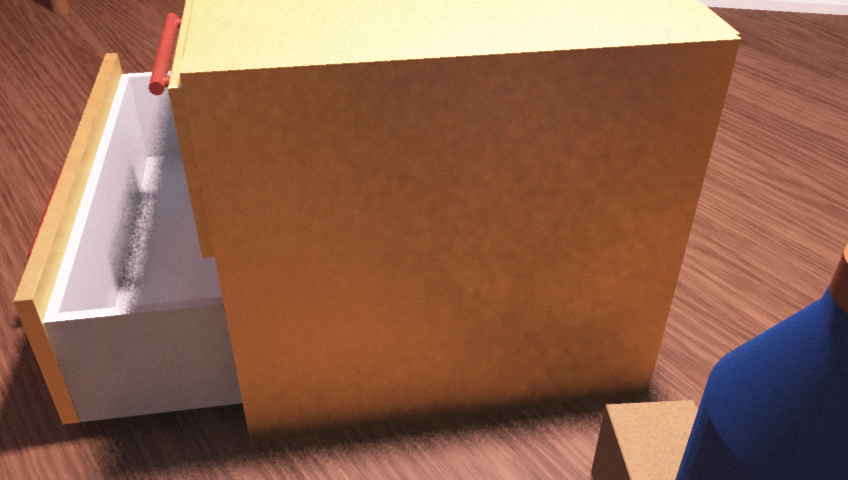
Estimate depth: the surface at <295, 424>. Answer in cm. Tell me briefly.

I'd estimate 58.7 cm.

Can you see whether the surface at <186, 395> or the surface at <805, 38> is farther from the camera? Tell me briefly.

The surface at <805, 38> is deeper.

Work out how far the surface at <451, 149> is from the camera's viewpoint. Answer in cm. Tell me briefly.

46.6 cm or so.

Identify the one closer to the camera: the surface at <70, 112> or the surface at <186, 368>. Tell me briefly.

The closer one is the surface at <186, 368>.

